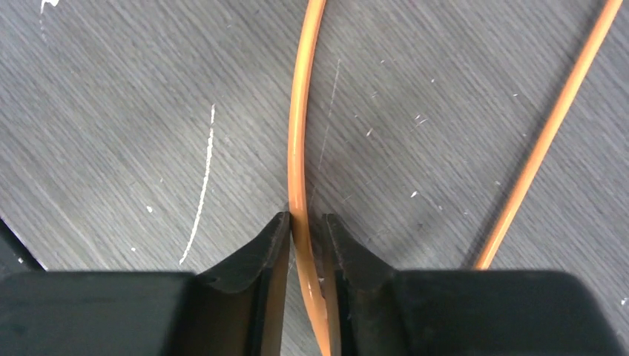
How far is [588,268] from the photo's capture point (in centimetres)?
14.1

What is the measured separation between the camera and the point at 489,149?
0.140 meters

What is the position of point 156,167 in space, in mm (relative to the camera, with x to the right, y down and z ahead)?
(-75, -7, 156)

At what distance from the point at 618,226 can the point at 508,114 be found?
6.8 centimetres

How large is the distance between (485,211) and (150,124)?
16.1 centimetres

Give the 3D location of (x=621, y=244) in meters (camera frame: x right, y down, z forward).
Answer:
(0.136, 0.027, 0.138)

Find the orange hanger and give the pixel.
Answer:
(298, 126)

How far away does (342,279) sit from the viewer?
0.074 m

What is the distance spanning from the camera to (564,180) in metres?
0.138

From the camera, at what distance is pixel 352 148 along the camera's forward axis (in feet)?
0.477

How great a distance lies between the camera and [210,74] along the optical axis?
5.86 inches

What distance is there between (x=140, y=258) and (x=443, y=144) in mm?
156

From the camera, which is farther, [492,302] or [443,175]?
[443,175]

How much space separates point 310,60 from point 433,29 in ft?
0.180

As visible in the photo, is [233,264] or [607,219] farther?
[607,219]

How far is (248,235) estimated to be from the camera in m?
0.154

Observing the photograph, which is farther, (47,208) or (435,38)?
(47,208)

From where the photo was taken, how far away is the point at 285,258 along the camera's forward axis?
0.380 feet
